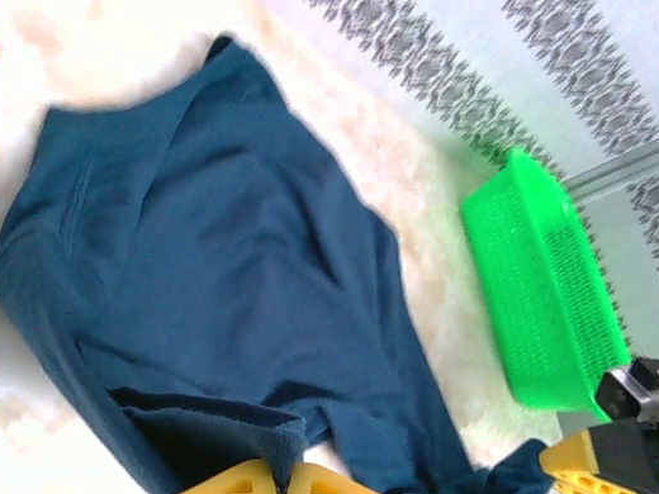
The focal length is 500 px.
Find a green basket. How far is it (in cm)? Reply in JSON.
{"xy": [558, 335], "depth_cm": 57.5}
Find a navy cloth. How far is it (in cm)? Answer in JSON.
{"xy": [194, 271], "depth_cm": 32.7}
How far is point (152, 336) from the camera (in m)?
0.291
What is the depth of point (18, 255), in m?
0.240
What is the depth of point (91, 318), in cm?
26.6
